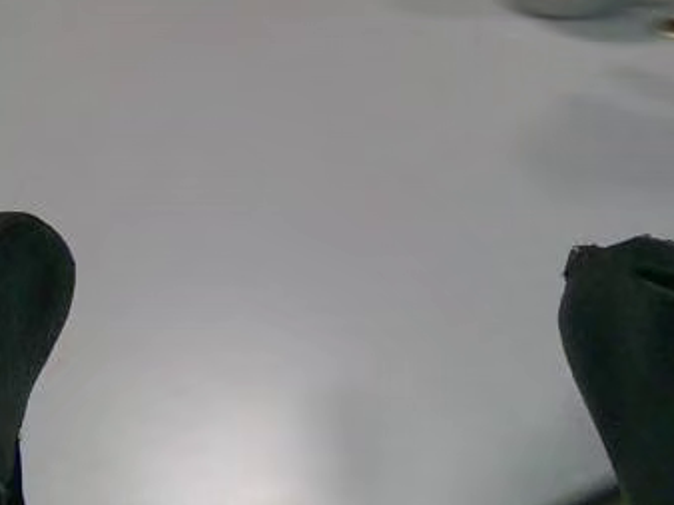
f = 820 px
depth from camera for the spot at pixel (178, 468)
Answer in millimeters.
~256mm
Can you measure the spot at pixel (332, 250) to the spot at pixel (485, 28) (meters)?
~0.205m
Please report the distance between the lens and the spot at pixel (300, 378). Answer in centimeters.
~28.2cm
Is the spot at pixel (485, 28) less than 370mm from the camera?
Nope
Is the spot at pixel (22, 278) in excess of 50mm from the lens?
Yep
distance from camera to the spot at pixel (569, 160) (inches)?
~14.6in
